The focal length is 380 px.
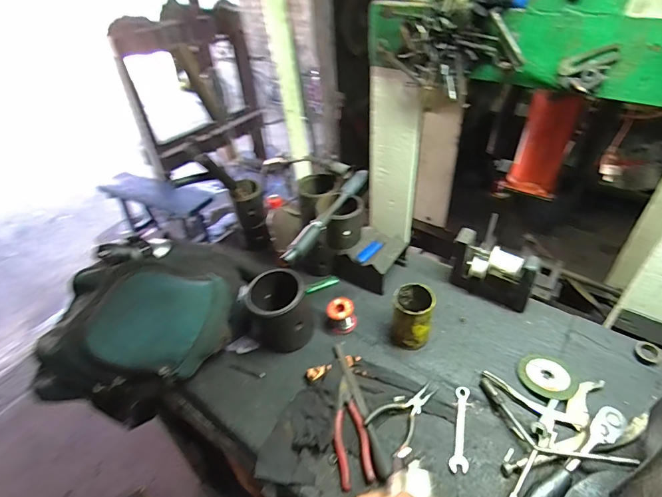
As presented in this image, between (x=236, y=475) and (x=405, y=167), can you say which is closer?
(x=405, y=167)

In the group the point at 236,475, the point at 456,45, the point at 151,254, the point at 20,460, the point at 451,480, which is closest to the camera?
the point at 451,480

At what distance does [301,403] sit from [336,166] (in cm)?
47.4

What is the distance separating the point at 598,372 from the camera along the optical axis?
0.685 meters

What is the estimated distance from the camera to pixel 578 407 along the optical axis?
621 mm

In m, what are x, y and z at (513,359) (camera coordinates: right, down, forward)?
(0.350, 0.212, 0.706)

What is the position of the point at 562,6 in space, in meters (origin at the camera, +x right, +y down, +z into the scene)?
(0.381, -0.397, 0.601)

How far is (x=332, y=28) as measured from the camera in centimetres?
203.5

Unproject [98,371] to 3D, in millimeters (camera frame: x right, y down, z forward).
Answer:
(-391, 208, 653)

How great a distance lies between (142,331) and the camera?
70.8cm

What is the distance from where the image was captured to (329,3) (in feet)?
6.415

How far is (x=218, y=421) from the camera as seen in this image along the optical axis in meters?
0.686

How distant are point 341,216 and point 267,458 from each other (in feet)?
1.411

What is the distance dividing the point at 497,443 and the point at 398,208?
64.6 cm

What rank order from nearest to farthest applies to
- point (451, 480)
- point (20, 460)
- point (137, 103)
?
1. point (451, 480)
2. point (20, 460)
3. point (137, 103)

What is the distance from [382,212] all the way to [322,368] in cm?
54.4

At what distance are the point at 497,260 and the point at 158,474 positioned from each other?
1452 mm

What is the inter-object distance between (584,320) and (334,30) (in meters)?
1.912

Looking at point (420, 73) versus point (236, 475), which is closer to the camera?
point (420, 73)

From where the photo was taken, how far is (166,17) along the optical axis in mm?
2327

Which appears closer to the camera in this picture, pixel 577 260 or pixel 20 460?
pixel 20 460

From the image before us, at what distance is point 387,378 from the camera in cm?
69.7

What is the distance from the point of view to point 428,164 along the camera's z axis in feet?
4.222
